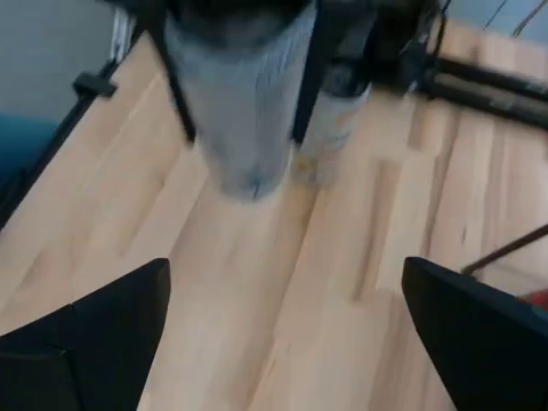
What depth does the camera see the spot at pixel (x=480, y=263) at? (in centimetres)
I'd say 41.4 centimetres.
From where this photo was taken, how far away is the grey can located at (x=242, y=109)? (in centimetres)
I'd say 15.6 centimetres.
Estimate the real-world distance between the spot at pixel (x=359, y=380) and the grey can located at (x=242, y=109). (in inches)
approx 12.8 inches
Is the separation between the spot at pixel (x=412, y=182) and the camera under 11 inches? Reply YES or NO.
NO
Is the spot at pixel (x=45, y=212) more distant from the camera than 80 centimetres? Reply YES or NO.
NO
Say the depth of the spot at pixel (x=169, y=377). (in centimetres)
The depth is 36.1 centimetres.
